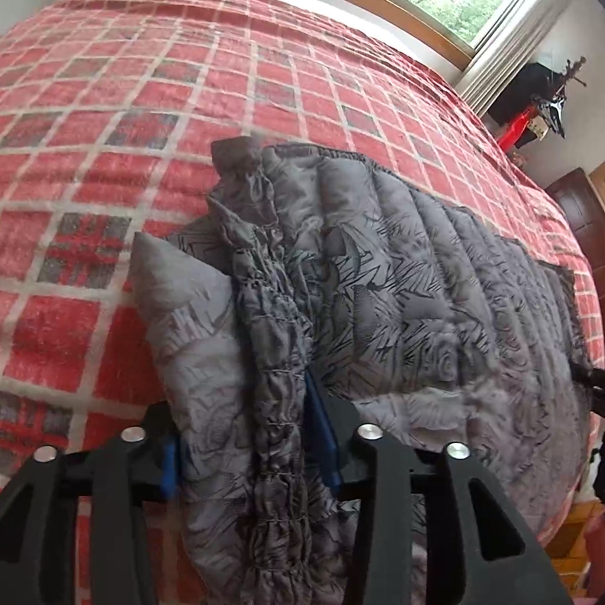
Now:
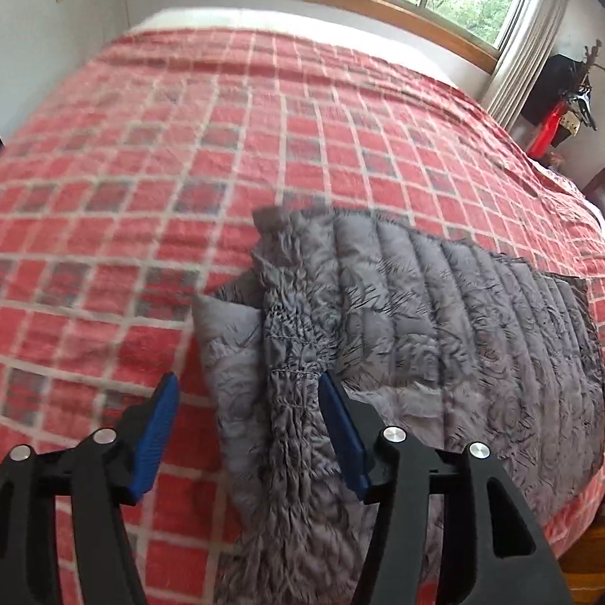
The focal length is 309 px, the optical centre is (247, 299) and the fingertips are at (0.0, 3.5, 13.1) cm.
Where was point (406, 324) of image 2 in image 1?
[417, 305]
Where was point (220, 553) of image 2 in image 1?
out of view
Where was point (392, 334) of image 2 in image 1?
[398, 319]
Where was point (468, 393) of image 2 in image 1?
[493, 392]
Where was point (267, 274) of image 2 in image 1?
[235, 228]
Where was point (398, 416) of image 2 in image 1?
[407, 429]
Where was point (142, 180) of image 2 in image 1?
[74, 111]
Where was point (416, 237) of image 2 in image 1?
[417, 195]
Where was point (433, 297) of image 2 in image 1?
[446, 268]
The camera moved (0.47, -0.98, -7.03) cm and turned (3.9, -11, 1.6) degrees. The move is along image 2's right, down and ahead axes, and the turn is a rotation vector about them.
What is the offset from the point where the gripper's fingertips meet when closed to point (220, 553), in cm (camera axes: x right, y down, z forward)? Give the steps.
Same point in image 1: out of view, so can't triangulate
Depth ≈ 14.6 cm
Right of the camera ≈ -1.7 cm
Down from the camera ≈ 16.2 cm
From the fingertips = (right, down, depth) - fingertips = (-1.7, 16.2, 14.6) - (0.0, 3.5, 13.1) = (-1.7, 12.7, 1.5) cm
Between the fingers? no
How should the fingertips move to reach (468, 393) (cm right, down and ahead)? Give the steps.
Same point in image 1: (493, 392)
Lens distortion: too large to triangulate
Depth ≈ 15.2 cm
Right of the camera ≈ 14.0 cm
Down from the camera ≈ 6.0 cm
From the fingertips = (right, down, depth) - fingertips = (14.0, 6.0, 15.2) - (0.0, 3.5, 13.1) = (14.0, 2.5, 2.1) cm
Between the fingers? no
